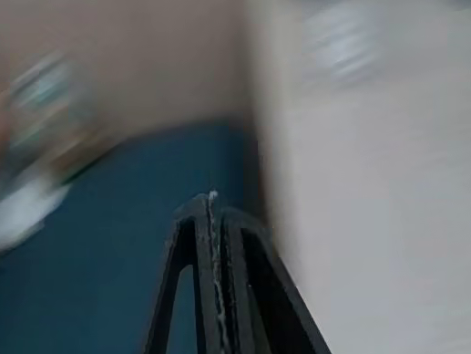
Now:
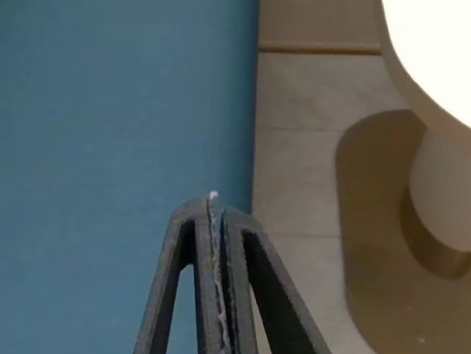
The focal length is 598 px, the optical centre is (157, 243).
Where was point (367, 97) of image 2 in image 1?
hidden
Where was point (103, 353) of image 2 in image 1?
out of view
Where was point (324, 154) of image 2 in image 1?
hidden
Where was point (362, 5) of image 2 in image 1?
hidden
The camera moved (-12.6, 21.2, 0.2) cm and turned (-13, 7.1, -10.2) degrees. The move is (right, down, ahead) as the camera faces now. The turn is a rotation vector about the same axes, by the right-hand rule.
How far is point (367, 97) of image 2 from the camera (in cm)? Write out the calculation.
In image 1: hidden, so can't triangulate
Estimated depth ≈ 152.0 cm
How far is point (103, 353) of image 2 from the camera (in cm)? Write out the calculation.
In image 1: out of view, so can't triangulate
Estimated depth ≈ 56.5 cm
